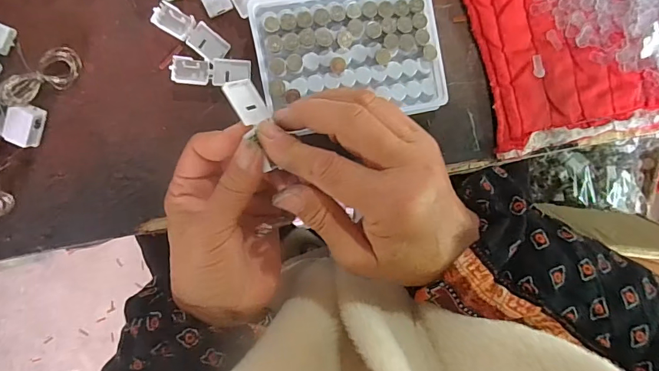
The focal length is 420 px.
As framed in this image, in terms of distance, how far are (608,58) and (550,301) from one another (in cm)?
22.3

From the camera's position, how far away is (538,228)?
10.47 inches

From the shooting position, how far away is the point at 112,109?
0.299 meters

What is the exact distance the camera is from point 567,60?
1.140ft

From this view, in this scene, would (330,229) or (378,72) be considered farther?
(378,72)

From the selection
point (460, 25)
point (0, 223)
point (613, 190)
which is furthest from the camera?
point (613, 190)

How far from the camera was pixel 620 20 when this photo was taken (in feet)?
1.139

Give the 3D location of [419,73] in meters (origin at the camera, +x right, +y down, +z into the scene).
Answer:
(0.066, -0.082, 0.310)

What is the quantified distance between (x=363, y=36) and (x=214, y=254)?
0.180 metres

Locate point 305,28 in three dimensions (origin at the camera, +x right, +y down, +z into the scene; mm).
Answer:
(-17, -109, 290)

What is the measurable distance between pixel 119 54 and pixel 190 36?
5.4cm

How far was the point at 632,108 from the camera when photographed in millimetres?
358

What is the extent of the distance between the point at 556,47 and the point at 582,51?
2.3 cm

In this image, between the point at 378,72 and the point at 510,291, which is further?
the point at 378,72

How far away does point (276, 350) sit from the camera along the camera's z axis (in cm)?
24.2

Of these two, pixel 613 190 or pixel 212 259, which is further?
pixel 613 190

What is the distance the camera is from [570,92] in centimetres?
35.0

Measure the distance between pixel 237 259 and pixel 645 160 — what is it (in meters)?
0.890

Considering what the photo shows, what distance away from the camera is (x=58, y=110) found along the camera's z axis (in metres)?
0.292

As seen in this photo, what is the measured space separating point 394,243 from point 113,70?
23.3 centimetres

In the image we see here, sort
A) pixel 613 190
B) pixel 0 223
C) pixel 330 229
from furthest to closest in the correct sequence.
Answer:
1. pixel 613 190
2. pixel 0 223
3. pixel 330 229

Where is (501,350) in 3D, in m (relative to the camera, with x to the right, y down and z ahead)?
(0.087, 0.083, 0.223)

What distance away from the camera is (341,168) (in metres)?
0.217
